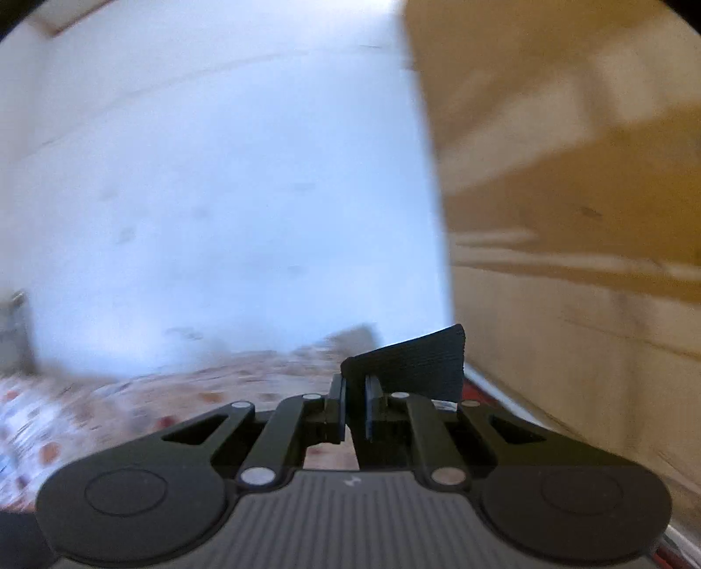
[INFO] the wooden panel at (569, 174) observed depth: 19.1 in.
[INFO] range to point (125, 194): 45.0 in.
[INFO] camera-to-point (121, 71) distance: 40.5 in.
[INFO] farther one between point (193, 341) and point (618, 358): Point (193, 341).
